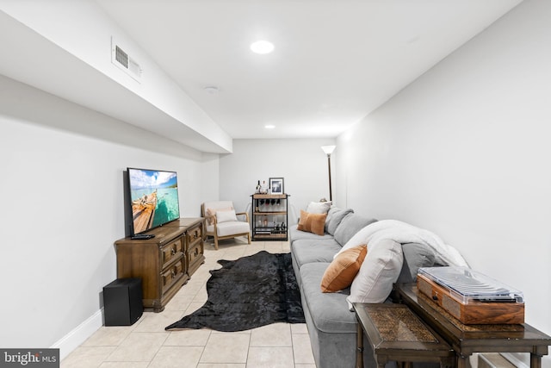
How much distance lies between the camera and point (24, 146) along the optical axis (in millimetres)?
1759

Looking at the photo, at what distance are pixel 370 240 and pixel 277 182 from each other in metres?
4.18

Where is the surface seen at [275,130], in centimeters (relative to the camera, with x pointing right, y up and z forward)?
(1, 111, 524)

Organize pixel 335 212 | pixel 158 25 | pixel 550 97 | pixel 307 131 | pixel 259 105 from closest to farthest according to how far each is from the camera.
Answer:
pixel 550 97 < pixel 158 25 < pixel 259 105 < pixel 335 212 < pixel 307 131

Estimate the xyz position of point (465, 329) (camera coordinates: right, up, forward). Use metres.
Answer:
(0.91, -0.69, 1.20)

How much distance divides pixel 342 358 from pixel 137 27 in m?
2.64

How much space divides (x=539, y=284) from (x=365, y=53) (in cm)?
192

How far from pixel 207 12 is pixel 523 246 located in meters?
2.36

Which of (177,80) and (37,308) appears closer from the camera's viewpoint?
(37,308)

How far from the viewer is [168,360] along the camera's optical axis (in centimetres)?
197

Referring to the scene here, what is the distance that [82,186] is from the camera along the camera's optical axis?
227 cm

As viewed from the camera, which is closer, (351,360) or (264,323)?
(351,360)

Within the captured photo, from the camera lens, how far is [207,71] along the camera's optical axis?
242cm

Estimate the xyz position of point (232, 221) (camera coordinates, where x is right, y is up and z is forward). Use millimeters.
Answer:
(-935, -831, 5516)

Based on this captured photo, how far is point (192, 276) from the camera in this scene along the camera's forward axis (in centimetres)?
372

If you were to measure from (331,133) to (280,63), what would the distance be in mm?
3578

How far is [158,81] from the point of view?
229 centimetres

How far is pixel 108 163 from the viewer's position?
262cm

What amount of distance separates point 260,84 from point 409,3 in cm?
156

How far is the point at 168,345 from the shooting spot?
216 centimetres

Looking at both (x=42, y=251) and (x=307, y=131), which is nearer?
(x=42, y=251)

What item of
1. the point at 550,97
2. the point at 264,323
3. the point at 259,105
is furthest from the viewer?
the point at 259,105

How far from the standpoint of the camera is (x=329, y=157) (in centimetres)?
552
